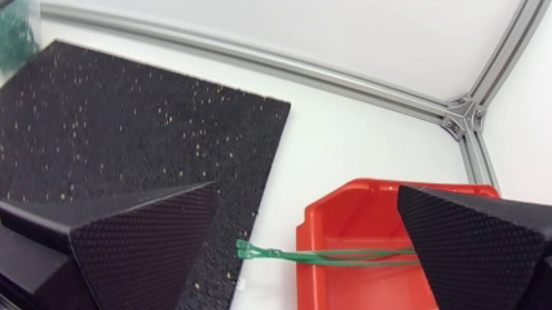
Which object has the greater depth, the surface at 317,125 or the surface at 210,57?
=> the surface at 210,57
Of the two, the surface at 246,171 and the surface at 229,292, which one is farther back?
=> the surface at 246,171
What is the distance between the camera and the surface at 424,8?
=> 42.9 cm
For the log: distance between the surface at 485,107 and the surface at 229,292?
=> 56.5 cm
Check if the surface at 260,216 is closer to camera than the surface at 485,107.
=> yep
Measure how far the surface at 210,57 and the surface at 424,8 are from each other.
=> 43.2 cm
